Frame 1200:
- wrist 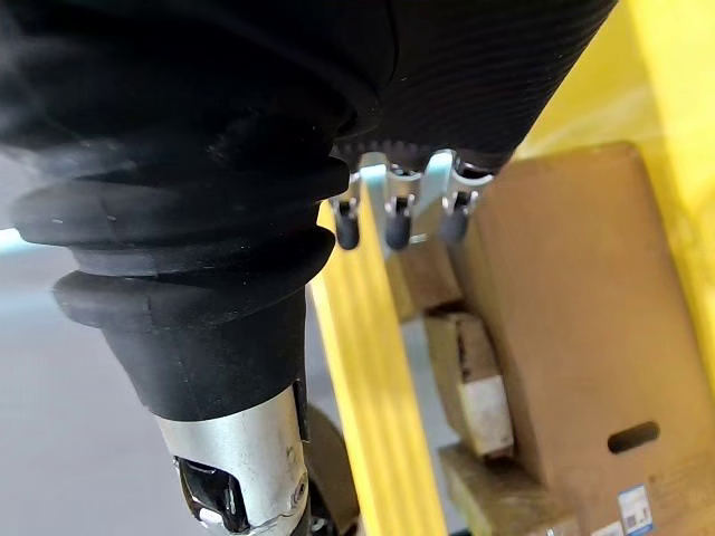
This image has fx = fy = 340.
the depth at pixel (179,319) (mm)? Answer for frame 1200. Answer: 63
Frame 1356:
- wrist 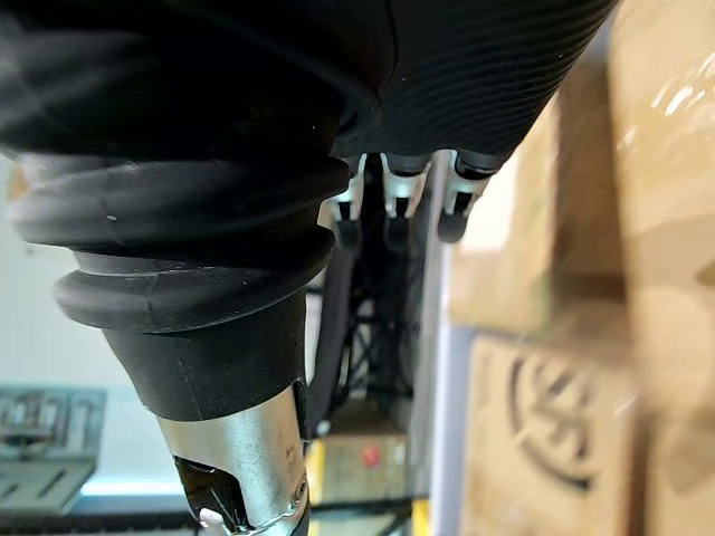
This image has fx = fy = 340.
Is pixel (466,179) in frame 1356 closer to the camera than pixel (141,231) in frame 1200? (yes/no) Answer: No
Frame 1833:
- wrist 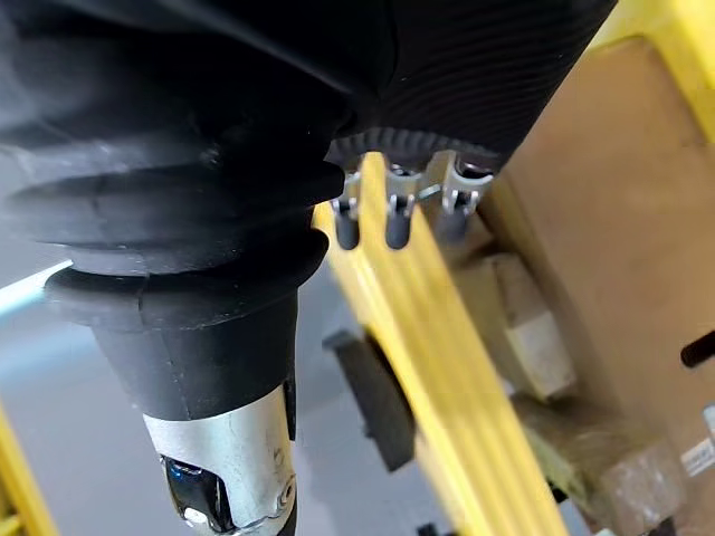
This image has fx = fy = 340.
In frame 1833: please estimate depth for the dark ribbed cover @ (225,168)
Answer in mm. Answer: 55
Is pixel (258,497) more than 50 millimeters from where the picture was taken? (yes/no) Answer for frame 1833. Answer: Yes
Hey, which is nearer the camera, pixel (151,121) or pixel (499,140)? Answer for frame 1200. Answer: pixel (151,121)
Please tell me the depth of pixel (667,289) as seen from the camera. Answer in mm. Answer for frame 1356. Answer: 120
